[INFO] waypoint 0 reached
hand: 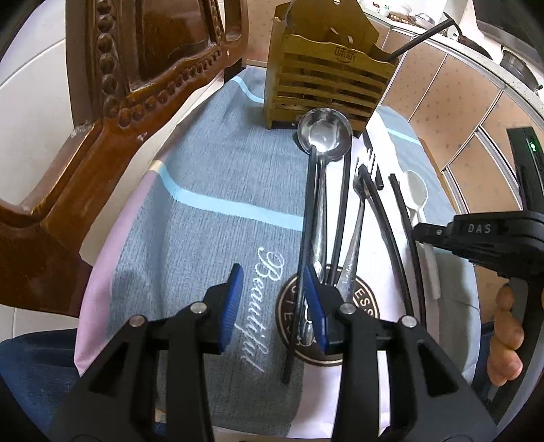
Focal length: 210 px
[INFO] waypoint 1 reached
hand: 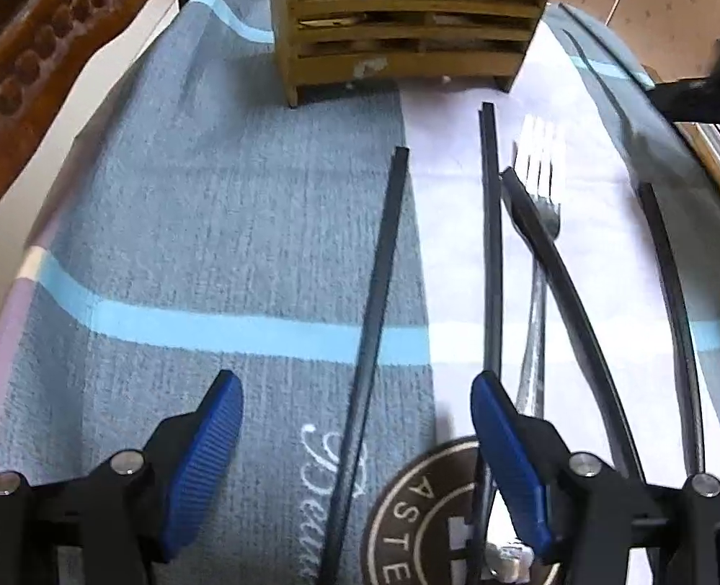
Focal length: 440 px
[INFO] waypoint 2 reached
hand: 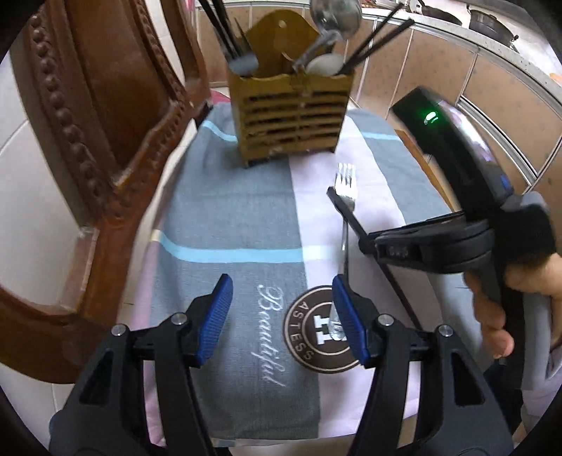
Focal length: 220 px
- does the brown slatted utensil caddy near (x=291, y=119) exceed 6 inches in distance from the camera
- yes
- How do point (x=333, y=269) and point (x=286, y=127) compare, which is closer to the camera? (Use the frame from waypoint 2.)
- point (x=333, y=269)
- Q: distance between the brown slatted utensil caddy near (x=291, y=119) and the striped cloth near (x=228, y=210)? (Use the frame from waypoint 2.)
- around 5.3 inches
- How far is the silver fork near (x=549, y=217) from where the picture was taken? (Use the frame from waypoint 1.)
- around 7.7 inches
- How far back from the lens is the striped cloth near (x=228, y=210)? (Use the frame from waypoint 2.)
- around 9.6 inches
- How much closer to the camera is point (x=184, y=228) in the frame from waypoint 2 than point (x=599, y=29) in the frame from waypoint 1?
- 2.9 inches
